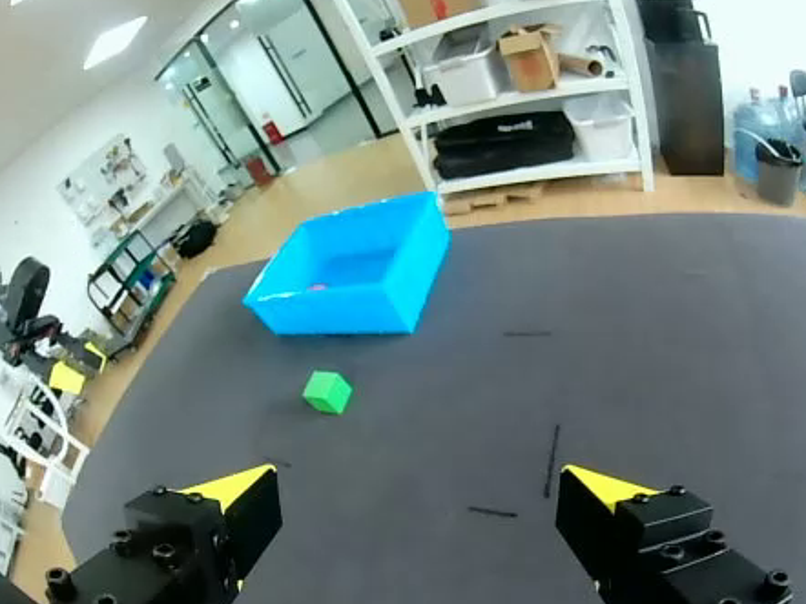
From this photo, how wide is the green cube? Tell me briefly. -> Around 48 millimetres, I'd say.
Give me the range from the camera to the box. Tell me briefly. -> 371 millimetres or so.
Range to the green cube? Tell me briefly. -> Close to 353 millimetres.
